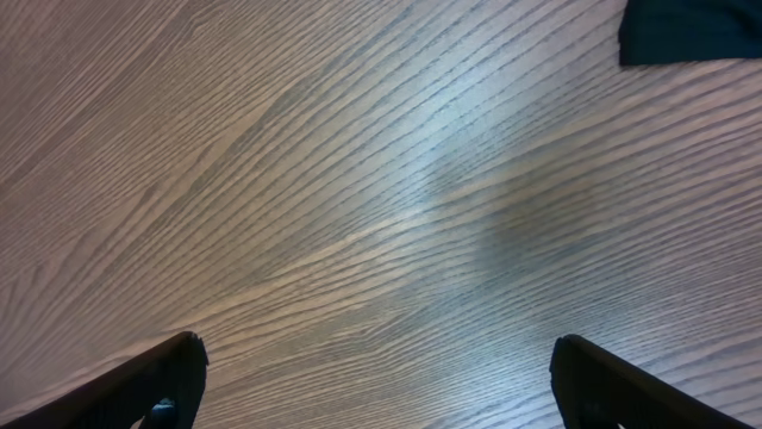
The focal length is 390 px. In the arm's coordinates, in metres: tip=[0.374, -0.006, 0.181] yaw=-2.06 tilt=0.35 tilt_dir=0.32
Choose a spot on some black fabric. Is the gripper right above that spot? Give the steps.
Black fabric: at (675, 30)
Going straight down, the gripper lands at: (447, 212)
Error right in the picture ≈ 0.125 m
Error up in the picture ≈ 0.113 m
Picture right, in the arm's axes = (cos(yaw), sin(yaw)) = (cos(-2.06), sin(-2.06)) = (-0.470, -0.883)
Picture up, in the arm's axes = (-sin(yaw), cos(yaw)) = (0.883, -0.470)
Move = error right * picture right + error up * picture up = 0.125 * (-0.470, -0.883) + 0.113 * (0.883, -0.470) = (0.041, -0.163) m
New position = tip + move = (0.374, -0.006) + (0.041, -0.163) = (0.415, -0.169) m
Length of the move = sqrt(0.041^2 + (-0.163)^2) = 0.168 m
Lined up (within 0.02 m)? 0.168 >= 0.02, so no
